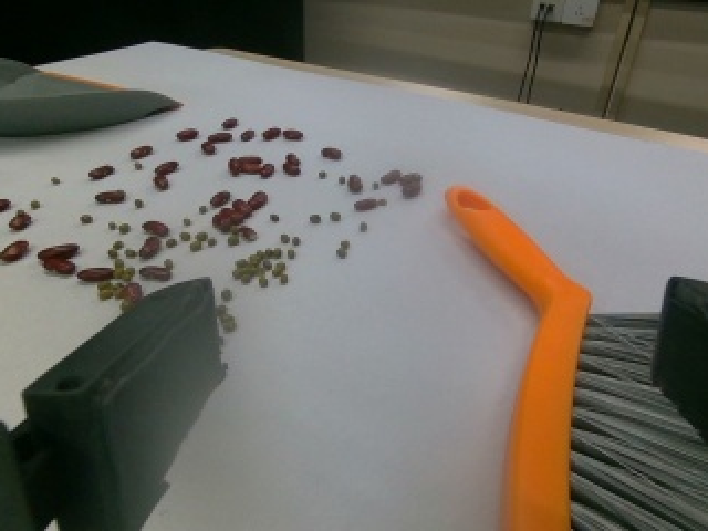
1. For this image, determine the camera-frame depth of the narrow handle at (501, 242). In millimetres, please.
Around 223 millimetres.
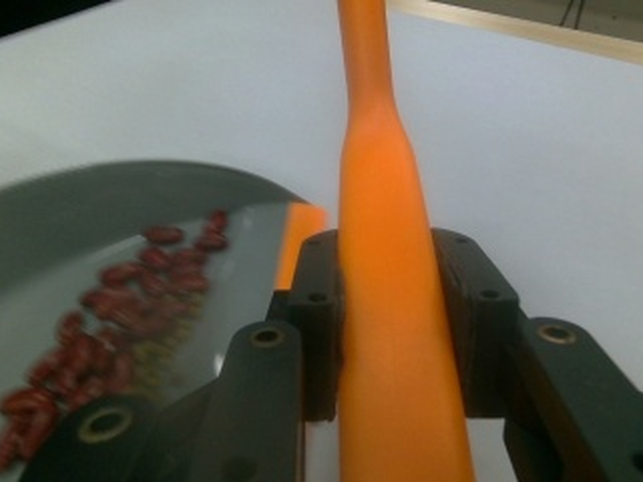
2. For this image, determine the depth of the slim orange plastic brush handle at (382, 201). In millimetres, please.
Around 118 millimetres.
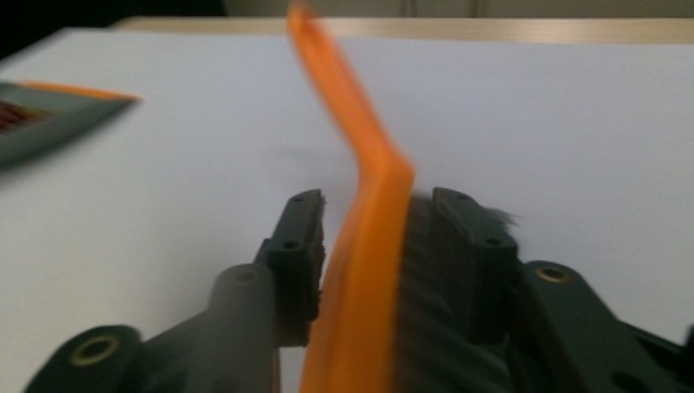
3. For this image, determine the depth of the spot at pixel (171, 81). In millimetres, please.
Around 334 millimetres.
